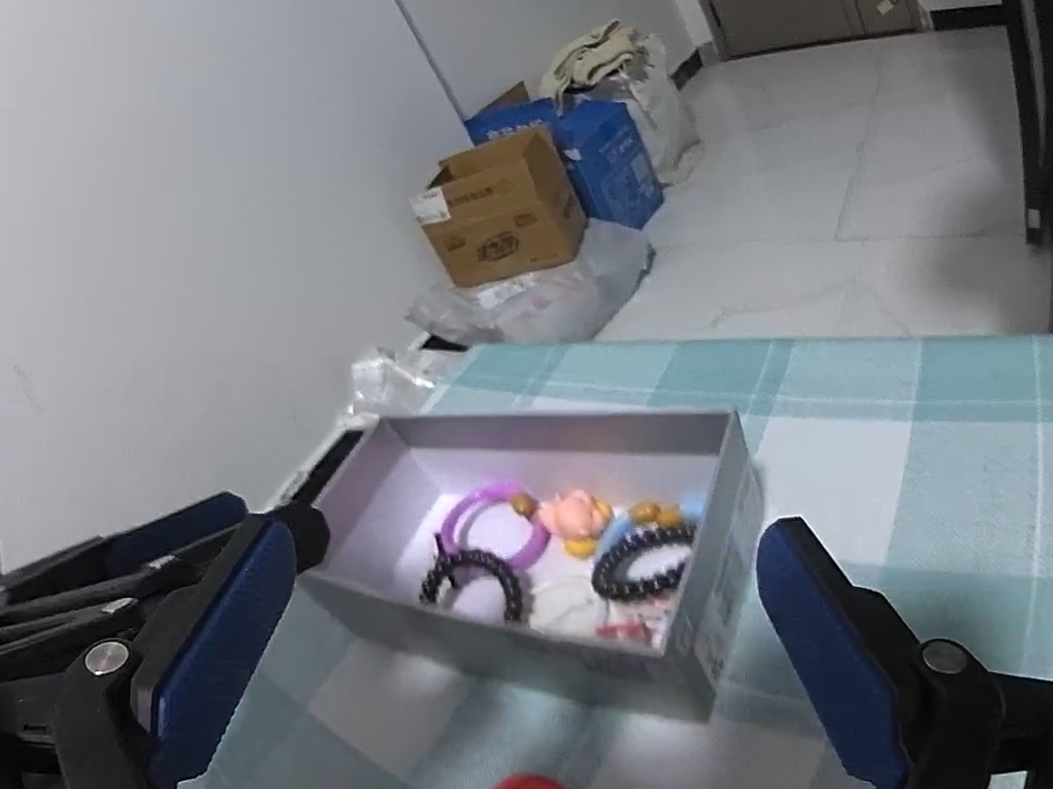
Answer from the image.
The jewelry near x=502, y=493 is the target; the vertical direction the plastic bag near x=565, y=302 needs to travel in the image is down.
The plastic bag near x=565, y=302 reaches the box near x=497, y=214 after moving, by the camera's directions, 12.1 cm left, 16.4 cm up and 2.3 cm forward.
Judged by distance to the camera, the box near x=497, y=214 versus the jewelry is farther.
